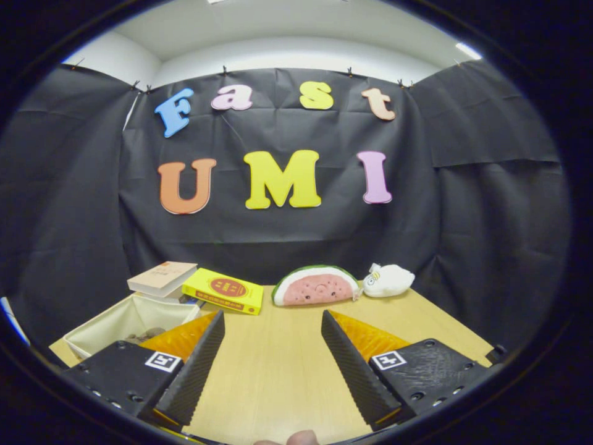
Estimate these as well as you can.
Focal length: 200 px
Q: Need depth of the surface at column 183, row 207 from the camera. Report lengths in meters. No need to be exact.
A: about 0.88 m
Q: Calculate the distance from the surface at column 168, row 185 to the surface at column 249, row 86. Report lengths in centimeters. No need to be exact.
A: about 78 cm
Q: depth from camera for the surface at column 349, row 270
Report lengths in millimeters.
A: about 962 mm
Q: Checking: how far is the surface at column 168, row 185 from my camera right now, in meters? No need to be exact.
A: about 0.86 m
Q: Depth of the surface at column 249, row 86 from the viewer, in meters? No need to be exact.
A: about 0.85 m
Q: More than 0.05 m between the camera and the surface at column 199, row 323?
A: yep
